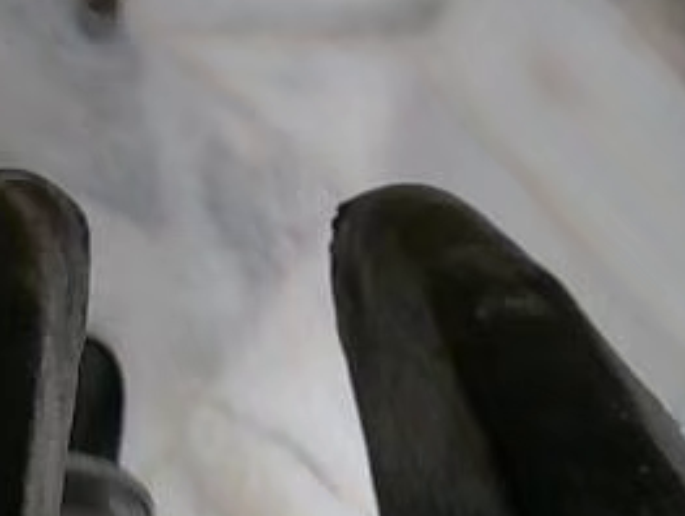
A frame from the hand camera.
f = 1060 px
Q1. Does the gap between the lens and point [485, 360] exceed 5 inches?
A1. nope

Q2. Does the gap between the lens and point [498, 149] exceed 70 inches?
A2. nope

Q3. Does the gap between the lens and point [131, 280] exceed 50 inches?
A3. nope

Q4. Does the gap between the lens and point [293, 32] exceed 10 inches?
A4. yep

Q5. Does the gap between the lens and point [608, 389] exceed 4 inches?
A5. nope

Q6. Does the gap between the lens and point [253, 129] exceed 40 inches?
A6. nope

